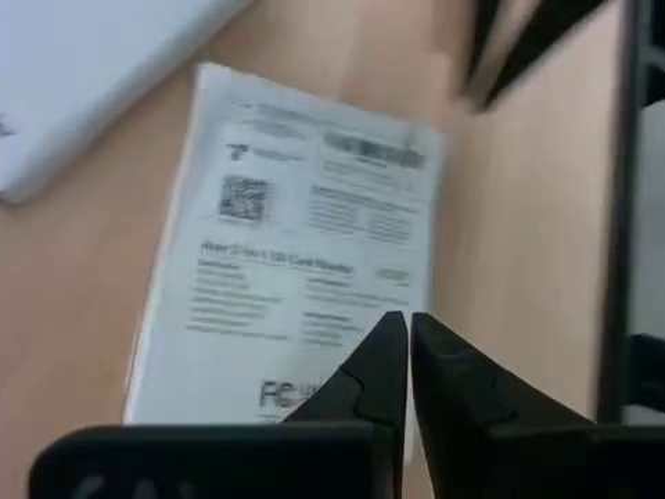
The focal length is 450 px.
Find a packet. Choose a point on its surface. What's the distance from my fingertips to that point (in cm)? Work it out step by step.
Where the fingertips would meet: at (409, 332), depth ≈ 11.0 cm
Packet: at (295, 237), depth ≈ 15.6 cm
Forward = object depth - fingertip depth = 15.6 - 11.0 = 4.6 cm
Right of the fingertips ≈ -3.5 cm
Down from the fingertips ≈ -2.5 cm
Straight-line distance = √(forward² + right² + down²) = √(4.6² + (-3.5)² + (-2.5)²) = 6.3 cm
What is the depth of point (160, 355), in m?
0.134
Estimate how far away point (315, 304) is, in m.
0.155
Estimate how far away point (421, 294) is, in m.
0.171
